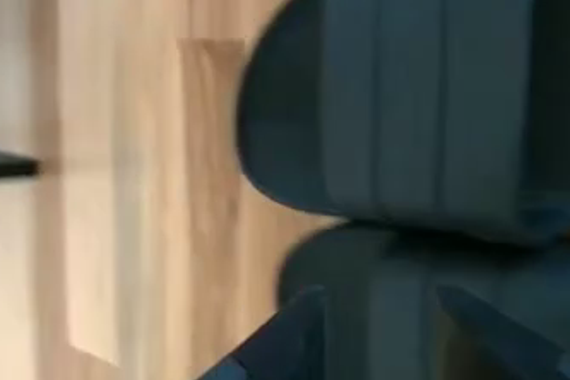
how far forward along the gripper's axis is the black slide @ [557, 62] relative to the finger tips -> 6.7 cm
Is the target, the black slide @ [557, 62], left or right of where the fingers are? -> right
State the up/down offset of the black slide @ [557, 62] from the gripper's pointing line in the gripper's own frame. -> 4.2 cm up
